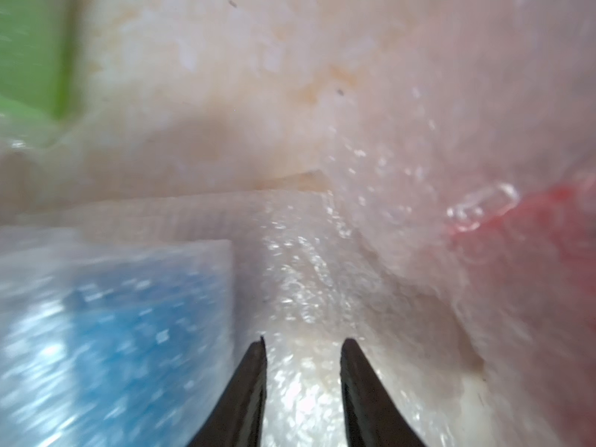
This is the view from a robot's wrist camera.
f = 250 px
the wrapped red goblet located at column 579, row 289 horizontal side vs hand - right
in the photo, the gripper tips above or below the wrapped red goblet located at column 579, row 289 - below
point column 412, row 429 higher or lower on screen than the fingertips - lower
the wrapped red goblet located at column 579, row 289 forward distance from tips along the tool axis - 1.9cm
